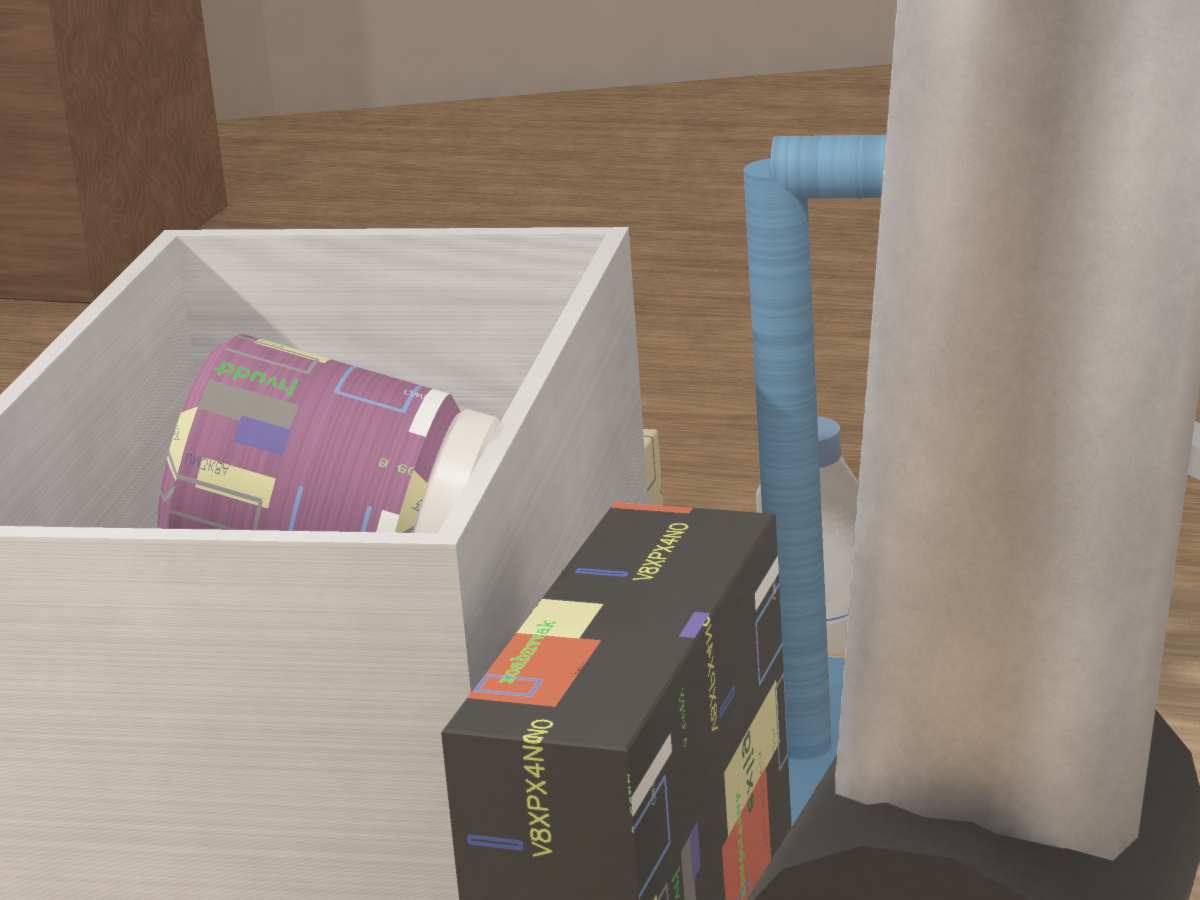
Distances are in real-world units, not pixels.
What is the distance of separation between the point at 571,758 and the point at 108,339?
0.378m

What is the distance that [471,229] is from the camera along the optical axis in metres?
1.142

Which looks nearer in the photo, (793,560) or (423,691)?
(423,691)

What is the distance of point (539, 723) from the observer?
0.797 metres

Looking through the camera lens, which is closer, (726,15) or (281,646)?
(281,646)

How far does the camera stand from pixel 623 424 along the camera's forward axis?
112.4 cm

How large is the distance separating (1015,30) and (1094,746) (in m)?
0.182

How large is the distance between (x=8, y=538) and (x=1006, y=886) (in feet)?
1.244

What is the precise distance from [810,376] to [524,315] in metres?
0.136

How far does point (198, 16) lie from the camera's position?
3.866 metres

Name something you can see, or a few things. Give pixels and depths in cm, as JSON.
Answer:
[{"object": "jar", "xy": [314, 447], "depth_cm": 91.9}]

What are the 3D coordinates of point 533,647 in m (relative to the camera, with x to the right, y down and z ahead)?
(-0.020, 0.060, 0.841)

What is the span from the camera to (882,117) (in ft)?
13.662

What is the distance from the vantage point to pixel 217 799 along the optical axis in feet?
3.010

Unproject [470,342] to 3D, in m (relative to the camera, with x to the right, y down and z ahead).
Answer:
(-0.054, -0.045, 1.156)

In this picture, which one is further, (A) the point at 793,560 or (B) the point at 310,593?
(A) the point at 793,560

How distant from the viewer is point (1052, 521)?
0.635 meters

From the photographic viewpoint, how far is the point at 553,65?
4.402 metres
